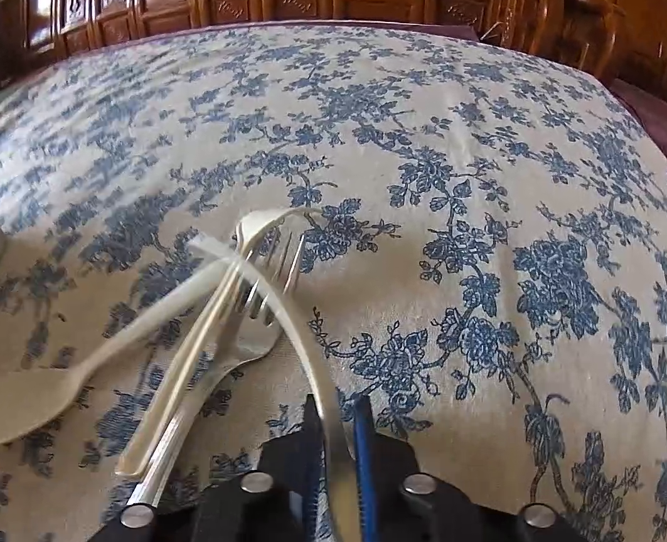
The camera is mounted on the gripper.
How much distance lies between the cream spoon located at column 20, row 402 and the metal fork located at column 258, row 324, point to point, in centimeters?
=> 11.4 centimeters
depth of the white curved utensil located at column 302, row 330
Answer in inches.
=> 5.6 inches
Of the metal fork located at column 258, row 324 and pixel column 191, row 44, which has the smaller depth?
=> The metal fork located at column 258, row 324
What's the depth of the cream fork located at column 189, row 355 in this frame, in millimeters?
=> 134 millimeters
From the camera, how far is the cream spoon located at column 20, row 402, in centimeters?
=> 11.7 centimeters
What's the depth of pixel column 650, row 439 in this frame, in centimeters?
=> 11.1 centimeters
